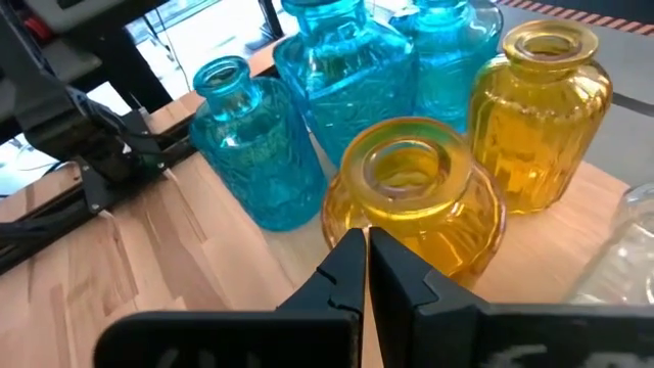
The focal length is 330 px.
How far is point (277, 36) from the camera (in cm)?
260.8
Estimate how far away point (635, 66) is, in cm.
156.6
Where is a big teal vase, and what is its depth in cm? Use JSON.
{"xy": [250, 141], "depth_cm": 17.2}
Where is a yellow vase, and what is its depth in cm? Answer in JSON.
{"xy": [544, 90], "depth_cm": 14.3}
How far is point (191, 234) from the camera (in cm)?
43.9
